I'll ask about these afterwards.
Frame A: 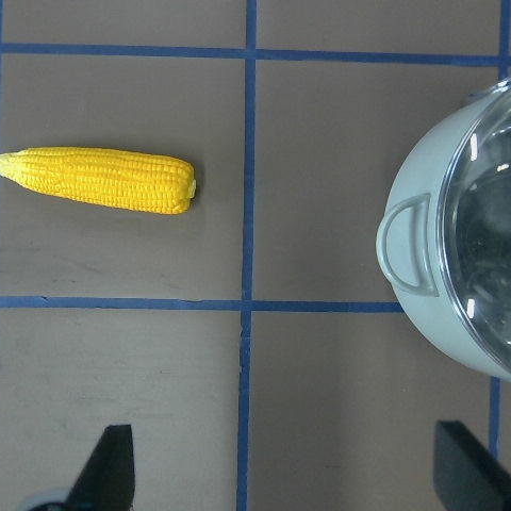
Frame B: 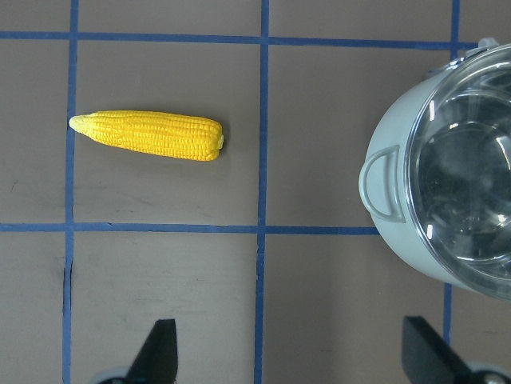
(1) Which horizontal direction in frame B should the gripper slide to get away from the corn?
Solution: right
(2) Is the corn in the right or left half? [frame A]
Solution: left
